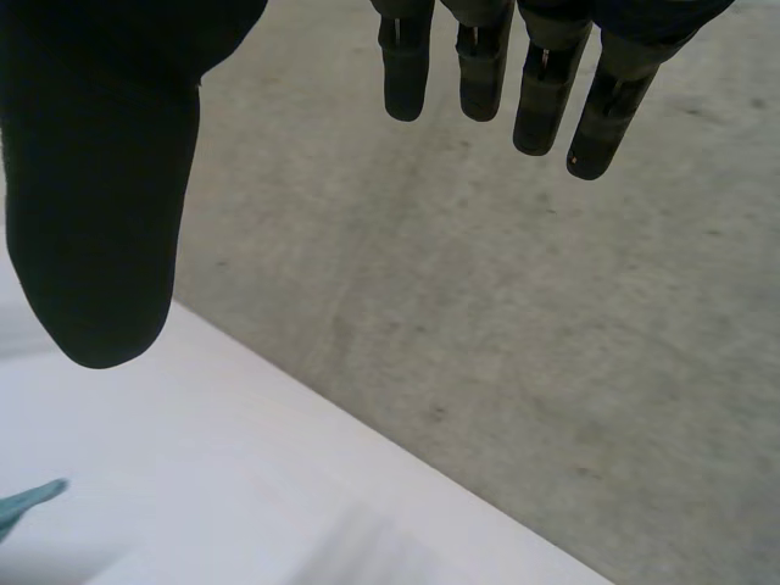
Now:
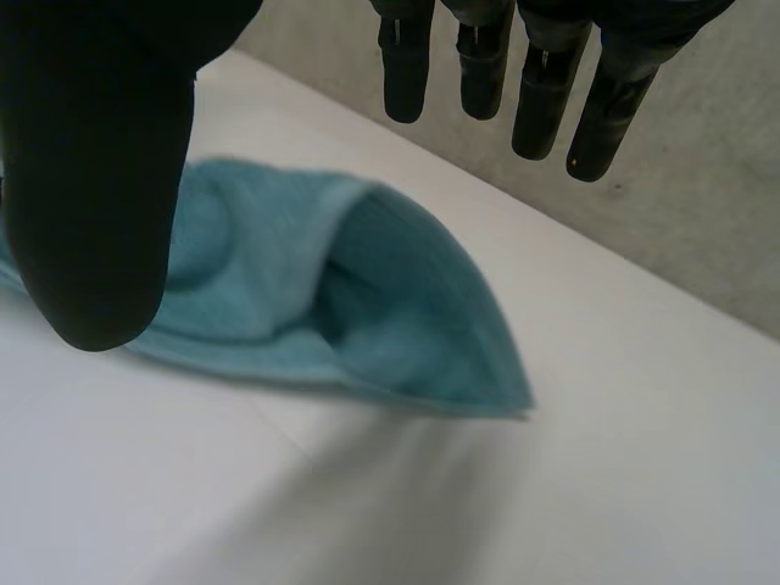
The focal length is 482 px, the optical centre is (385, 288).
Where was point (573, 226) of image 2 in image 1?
[402, 444]
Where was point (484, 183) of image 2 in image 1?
[319, 397]
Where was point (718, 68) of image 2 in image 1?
[508, 322]
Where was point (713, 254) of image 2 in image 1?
[520, 476]
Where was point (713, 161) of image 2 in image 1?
[512, 396]
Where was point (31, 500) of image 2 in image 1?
out of view
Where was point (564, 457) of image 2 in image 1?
out of view
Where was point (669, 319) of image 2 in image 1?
[486, 554]
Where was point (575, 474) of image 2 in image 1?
out of view
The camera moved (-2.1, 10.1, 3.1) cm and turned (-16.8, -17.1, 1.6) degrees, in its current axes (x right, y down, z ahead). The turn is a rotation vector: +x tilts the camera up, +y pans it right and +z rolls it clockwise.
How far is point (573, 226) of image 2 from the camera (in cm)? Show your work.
Match in image 1: (402, 444)
Lens distortion: small
Without the rotation = (402, 444) rotated by (16.8, 17.1, -1.6) degrees = (551, 298)
Parallax in y = 298 - 226 = 72 px
Pixels from centre = 298 - 288 = 10 px
Depth = (focal length × move down - pixels from centre × move ahead) / parallax = (482 × 10.1 - 10 × 3.1) / 72 = (4868.2 - 31) / 72 = 4837.2 / 72 = 67.2 cm
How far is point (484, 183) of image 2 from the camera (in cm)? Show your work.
Match in image 1: (319, 397)
Lens distortion: small
Without the rotation = (319, 397) rotated by (16.8, 17.1, -1.6) degrees = (466, 253)
Parallax in y = 253 - 183 = 70 px
Pixels from centre = 253 - 288 = -35 px
Depth = (focal length × move down - pixels from centre × move ahead) / parallax = (482 × 10.1 - (-35) × 3.1) / 70 = (4868.2 - (-108.5)) / 70 = 4976.7 / 70 = 71.1 cm
